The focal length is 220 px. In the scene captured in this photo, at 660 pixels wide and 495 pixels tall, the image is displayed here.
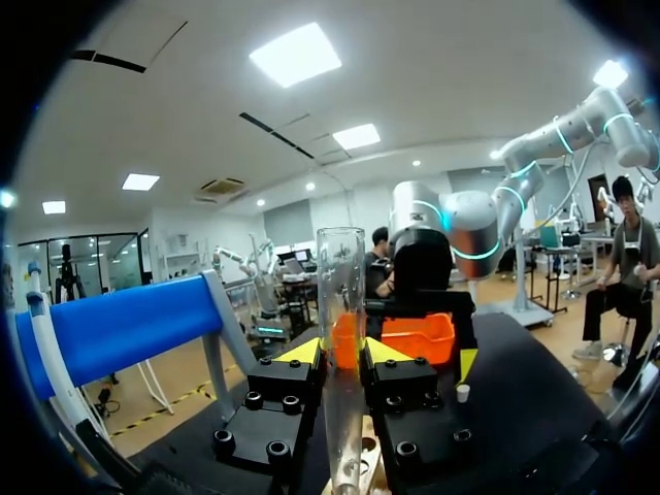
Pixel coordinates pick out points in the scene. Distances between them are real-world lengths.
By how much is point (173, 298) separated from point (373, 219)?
17.218 ft

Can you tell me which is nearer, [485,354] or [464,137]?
[485,354]

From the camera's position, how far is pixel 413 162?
13.134ft

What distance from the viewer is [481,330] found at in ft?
1.59

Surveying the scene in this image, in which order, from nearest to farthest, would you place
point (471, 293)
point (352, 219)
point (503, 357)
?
point (503, 357) → point (471, 293) → point (352, 219)

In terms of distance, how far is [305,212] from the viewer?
5.83 meters

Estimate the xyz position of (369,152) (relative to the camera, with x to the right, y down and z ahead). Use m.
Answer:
(0.512, -1.879, 3.538)

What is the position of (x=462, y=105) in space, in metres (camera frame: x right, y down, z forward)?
(1.583, -1.986, 2.003)

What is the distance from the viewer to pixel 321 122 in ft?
7.74

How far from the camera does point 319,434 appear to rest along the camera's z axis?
25.4cm

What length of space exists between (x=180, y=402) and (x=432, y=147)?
4787 mm

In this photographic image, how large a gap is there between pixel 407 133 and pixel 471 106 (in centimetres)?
114.0

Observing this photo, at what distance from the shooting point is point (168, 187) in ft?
9.21

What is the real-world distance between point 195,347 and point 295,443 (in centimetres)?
334.1

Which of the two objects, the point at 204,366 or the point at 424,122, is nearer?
the point at 204,366

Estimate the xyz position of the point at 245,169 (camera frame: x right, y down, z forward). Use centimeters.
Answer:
(-160.1, -149.7, 324.0)

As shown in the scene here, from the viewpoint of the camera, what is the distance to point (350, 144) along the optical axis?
3053 millimetres

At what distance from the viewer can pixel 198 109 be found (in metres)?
1.45

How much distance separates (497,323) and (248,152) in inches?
130.27

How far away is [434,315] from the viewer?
50.8 cm

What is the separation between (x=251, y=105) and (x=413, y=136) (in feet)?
8.13

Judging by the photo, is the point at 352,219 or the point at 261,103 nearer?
the point at 261,103

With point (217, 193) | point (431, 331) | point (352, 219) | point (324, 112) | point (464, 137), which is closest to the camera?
point (431, 331)
